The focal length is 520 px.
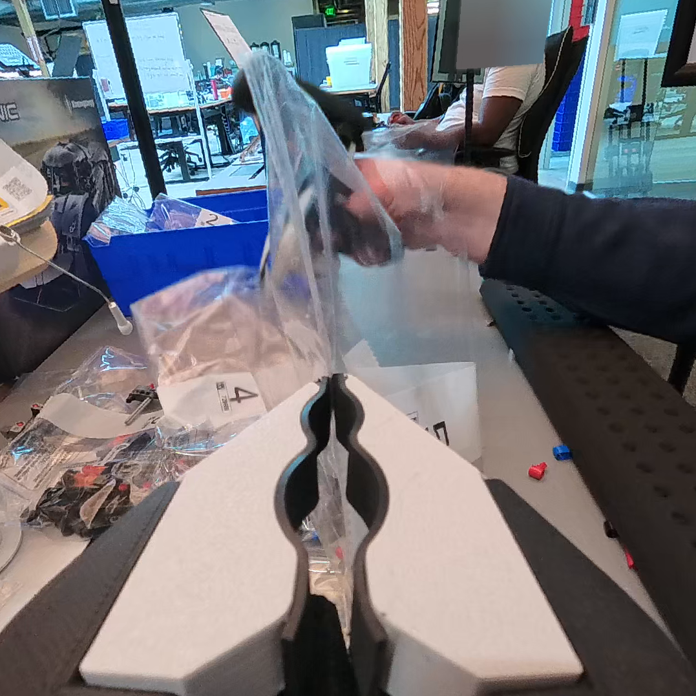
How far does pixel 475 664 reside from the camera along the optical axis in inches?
2.32

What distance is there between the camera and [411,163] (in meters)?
0.49

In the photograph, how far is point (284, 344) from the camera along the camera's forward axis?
0.662ft

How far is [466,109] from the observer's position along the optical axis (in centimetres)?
192.3

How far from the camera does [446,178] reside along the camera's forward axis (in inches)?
18.90

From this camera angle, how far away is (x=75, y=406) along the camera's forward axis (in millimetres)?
430

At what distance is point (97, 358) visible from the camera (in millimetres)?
500

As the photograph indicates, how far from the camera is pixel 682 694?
0.06 metres
